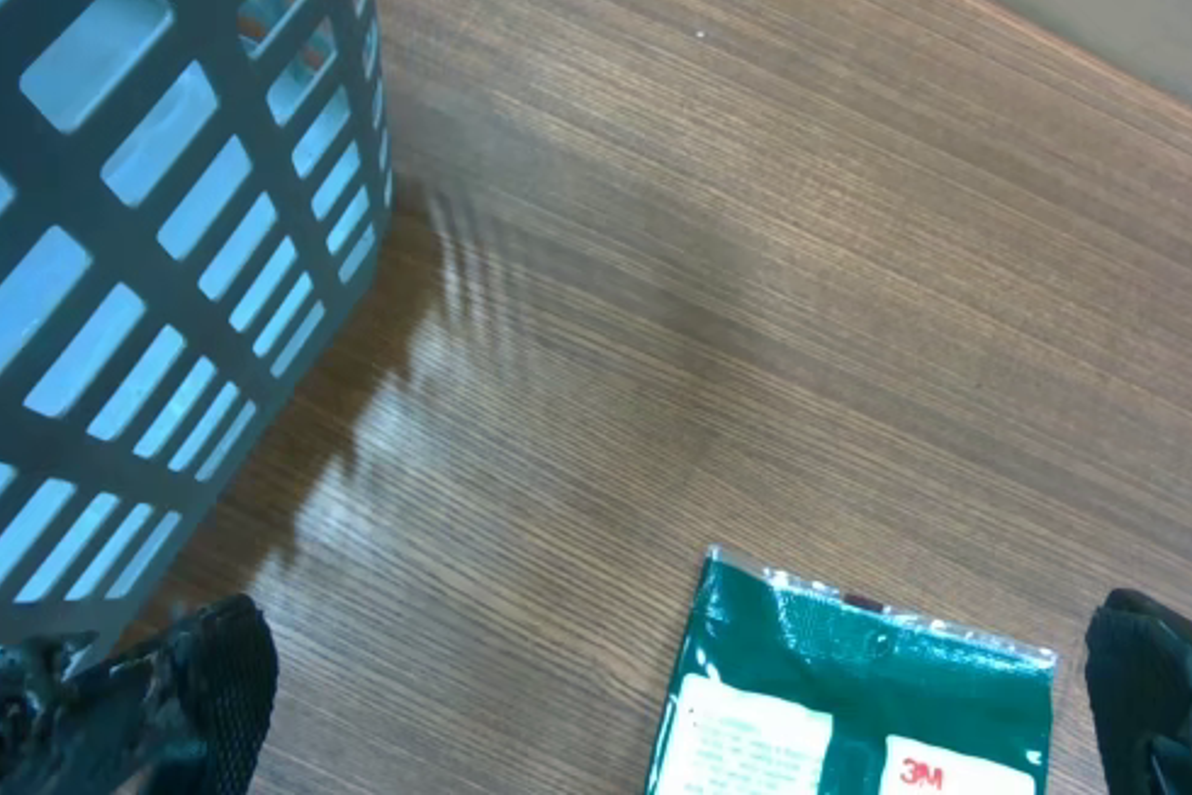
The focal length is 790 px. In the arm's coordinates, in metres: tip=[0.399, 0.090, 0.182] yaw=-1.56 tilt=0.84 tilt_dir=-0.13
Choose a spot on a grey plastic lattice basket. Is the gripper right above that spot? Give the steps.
Grey plastic lattice basket: pixel (152, 176)
Going straight down, the gripper lands at: (598, 654)
Gap right in the picture ≈ -0.095 m
Gap up in the picture ≈ 0.080 m
Picture right, in the arm's axes = (cos(yaw), sin(yaw)) = (cos(-1.56), sin(-1.56)) = (0.011, -1.000)
Picture up, in the arm's axes = (-sin(yaw), cos(yaw)) = (1.000, 0.011)
Move = gap right · picture right + gap up · picture up = -0.095 · (0.011, -1.000) + 0.080 · (1.000, 0.011) = (0.079, 0.096) m
Target = tip + move = (0.399, 0.090) + (0.079, 0.096) = (0.478, 0.186) m
Distance to move = √(0.079² + 0.096²) = 0.124 m
Lined up (within 0.02 m)? 0.124 ≥ 0.02, so no
